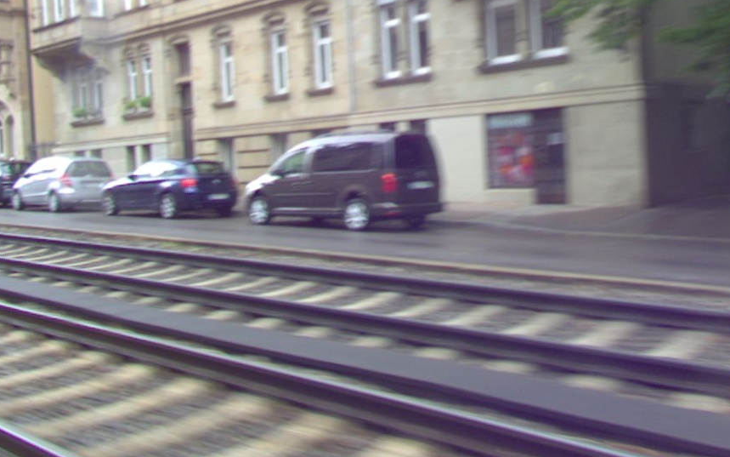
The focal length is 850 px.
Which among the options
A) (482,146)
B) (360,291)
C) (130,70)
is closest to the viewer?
(360,291)

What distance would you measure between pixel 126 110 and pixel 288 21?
9.38 metres

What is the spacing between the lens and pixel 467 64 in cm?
1954

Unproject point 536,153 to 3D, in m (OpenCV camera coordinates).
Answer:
(3.81, -1.61, 18.46)

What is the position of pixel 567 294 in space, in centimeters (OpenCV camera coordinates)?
(191, 60, 795)

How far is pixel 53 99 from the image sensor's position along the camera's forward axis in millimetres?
34785

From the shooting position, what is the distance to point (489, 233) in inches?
622

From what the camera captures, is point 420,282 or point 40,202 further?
point 40,202

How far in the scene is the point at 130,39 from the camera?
29.9 metres

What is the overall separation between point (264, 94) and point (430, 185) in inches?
418

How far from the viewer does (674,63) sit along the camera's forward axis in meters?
17.5

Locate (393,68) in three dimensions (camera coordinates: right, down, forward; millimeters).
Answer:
(785, -4165, 22487)

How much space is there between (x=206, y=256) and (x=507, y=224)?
6443 millimetres

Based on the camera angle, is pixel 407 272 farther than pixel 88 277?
No

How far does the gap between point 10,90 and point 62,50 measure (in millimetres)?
7004

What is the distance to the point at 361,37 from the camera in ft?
72.0

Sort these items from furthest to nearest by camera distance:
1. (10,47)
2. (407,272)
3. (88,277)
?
(10,47), (88,277), (407,272)

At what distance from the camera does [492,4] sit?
1922 cm

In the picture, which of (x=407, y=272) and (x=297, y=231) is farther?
(x=297, y=231)

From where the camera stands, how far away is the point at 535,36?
18.5 m

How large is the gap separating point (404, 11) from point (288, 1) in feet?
14.3

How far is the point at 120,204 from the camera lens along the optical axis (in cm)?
2185

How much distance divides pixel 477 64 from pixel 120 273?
1046 centimetres
